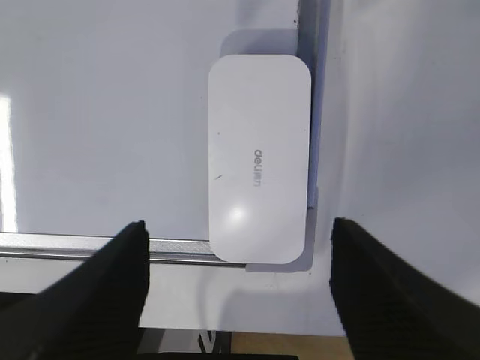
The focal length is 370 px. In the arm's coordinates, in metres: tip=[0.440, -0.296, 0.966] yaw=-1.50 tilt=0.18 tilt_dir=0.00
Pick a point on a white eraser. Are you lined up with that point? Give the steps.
White eraser: at (259, 157)
Spot straight below the gripper: (232, 166)
Offset right in the picture ~ 0.016 m
Offset up in the picture ~ 0.005 m
Picture right, in the arm's axes = (cos(yaw), sin(yaw)) = (cos(-1.50), sin(-1.50)) = (0.071, -0.997)
Picture up, in the arm's axes = (-sin(yaw), cos(yaw)) = (0.997, 0.071)
Move = offset right * picture right + offset up * picture up = 0.016 * (0.071, -0.997) + 0.005 * (0.997, 0.071) = (0.006, -0.016) m
Goal = tip + move = (0.440, -0.296) + (0.006, -0.016) = (0.446, -0.312) m
Distance to move = sqrt(0.006**2 + (-0.016)**2) = 0.017 m
Lined up (within 0.02 m)? 0.017 < 0.02, so yes
